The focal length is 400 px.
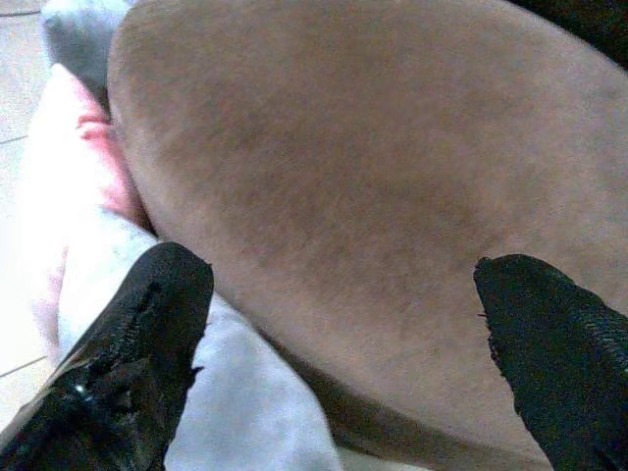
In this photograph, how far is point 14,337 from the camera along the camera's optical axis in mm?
629

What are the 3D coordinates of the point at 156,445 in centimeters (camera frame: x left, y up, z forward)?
(2.8, -3.8, 7.0)

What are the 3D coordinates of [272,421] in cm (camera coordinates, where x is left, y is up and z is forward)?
(2.3, -10.1, 21.1)

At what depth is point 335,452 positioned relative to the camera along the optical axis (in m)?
0.226

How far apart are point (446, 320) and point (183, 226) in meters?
0.182

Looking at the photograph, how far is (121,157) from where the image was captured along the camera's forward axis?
394 mm

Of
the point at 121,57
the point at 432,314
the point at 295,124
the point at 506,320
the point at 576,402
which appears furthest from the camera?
the point at 121,57

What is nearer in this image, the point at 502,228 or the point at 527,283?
the point at 527,283

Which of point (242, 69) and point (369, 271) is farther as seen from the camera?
point (242, 69)

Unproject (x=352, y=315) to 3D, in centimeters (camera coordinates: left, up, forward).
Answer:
(-2.2, -4.9, 23.5)

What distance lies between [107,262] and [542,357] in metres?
0.293

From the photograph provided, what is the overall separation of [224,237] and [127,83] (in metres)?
0.216

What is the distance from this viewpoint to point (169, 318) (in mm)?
74

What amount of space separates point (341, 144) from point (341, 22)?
0.590 ft

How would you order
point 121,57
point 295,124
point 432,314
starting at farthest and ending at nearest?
point 121,57, point 295,124, point 432,314

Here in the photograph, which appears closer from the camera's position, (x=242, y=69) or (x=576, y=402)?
(x=576, y=402)

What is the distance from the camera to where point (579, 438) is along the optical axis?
6.8cm

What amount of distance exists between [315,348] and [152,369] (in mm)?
176

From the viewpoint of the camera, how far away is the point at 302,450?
20.5 centimetres

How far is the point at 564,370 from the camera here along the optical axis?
0.233 ft

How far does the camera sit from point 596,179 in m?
0.301

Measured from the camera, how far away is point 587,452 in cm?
6.8

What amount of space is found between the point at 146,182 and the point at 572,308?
0.978 feet
